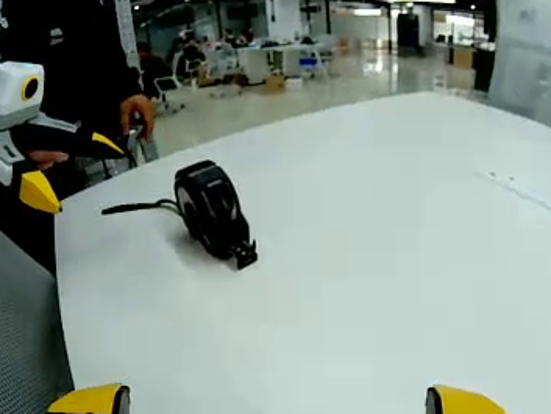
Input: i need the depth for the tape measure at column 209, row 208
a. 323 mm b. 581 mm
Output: a. 323 mm
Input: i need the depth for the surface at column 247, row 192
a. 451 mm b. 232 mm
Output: a. 451 mm
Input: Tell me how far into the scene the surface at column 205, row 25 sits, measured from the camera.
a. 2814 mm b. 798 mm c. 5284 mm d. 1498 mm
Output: c. 5284 mm
